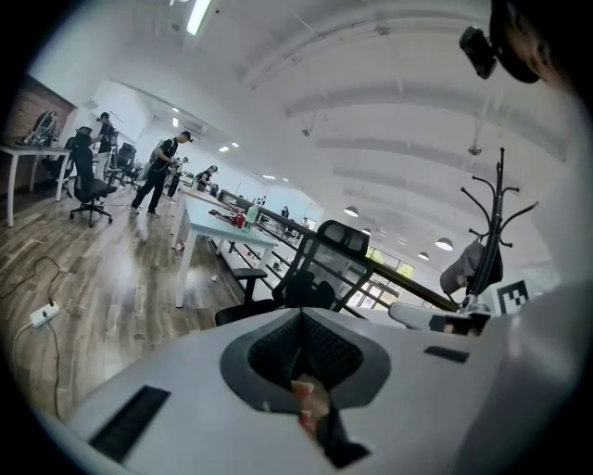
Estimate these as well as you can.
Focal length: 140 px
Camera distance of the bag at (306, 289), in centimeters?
It's roughly 84.8 centimeters from the lens.
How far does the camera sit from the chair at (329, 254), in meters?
The depth is 0.884 meters.
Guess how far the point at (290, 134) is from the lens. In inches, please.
That's 135.6 inches.
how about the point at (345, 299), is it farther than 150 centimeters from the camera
No.
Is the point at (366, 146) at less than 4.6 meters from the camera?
Yes.
